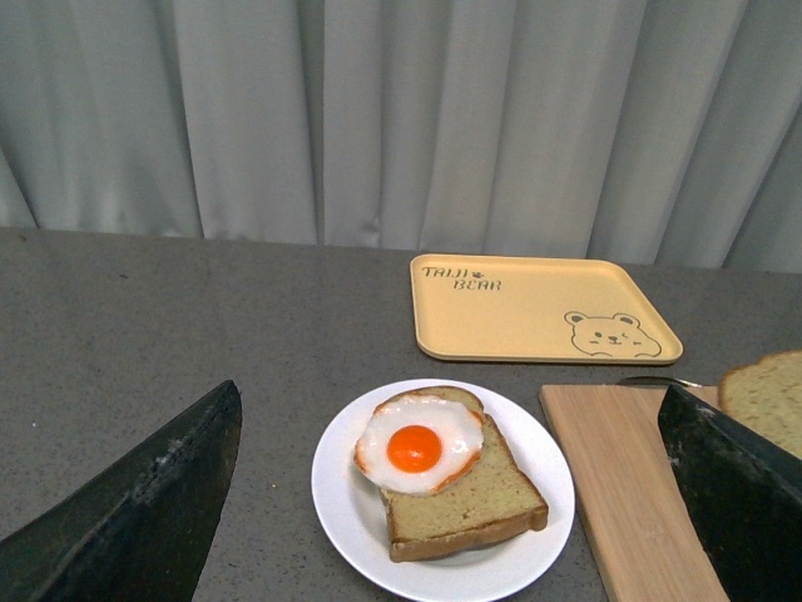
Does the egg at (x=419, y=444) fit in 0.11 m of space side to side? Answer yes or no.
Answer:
yes
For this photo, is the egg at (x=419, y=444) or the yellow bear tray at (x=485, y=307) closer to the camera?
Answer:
egg
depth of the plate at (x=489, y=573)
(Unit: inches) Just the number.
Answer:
12.7
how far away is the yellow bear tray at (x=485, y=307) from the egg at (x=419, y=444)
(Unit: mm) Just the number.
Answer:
305
